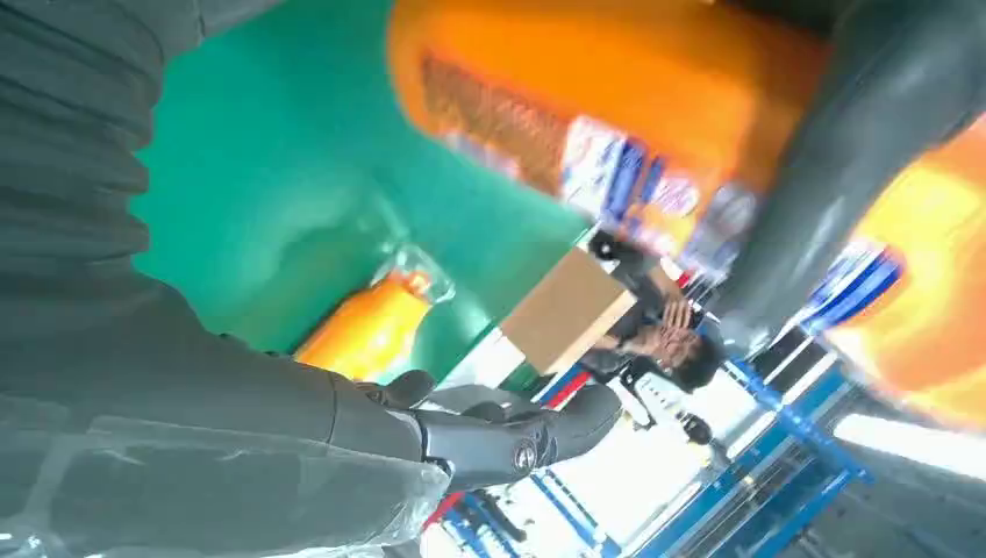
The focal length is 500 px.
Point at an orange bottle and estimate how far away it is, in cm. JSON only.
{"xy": [361, 343], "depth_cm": 41.2}
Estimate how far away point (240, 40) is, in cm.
20.8
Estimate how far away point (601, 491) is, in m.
5.174
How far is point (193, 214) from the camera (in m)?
0.255
